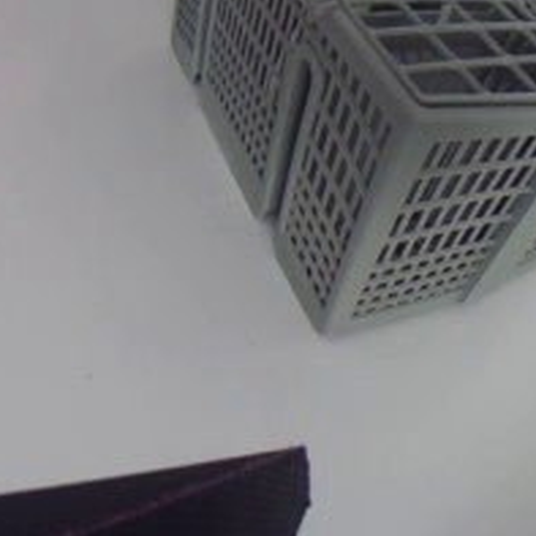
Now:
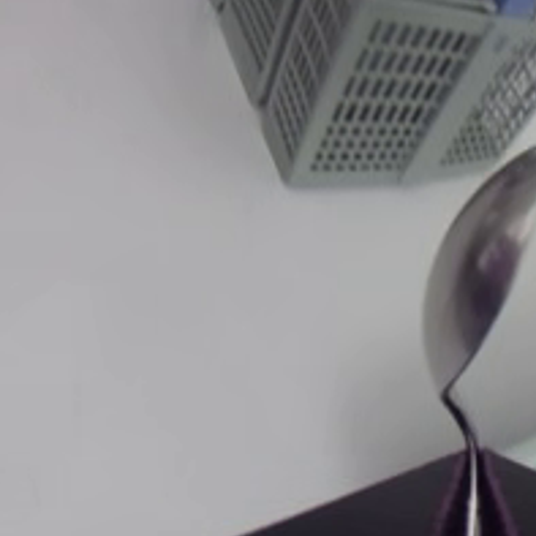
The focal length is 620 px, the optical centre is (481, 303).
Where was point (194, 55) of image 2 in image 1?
[176, 151]
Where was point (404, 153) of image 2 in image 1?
[467, 273]
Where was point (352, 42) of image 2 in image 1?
[399, 171]
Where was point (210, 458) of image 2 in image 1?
out of view
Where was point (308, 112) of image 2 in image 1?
[341, 253]
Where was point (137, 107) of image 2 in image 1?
[111, 243]
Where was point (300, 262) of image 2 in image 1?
[354, 445]
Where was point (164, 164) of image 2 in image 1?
[157, 328]
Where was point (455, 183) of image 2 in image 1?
[525, 284]
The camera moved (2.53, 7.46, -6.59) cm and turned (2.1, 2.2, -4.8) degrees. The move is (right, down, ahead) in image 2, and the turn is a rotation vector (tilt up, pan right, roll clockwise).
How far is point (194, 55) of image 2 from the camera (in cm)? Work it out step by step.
Match in image 1: (176, 151)
Lens distortion: too large to triangulate
Depth by eye ≈ 32.0 cm
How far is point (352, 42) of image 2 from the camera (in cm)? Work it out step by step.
Match in image 1: (399, 171)
Lens distortion: too large to triangulate
Depth by eye ≈ 23.0 cm
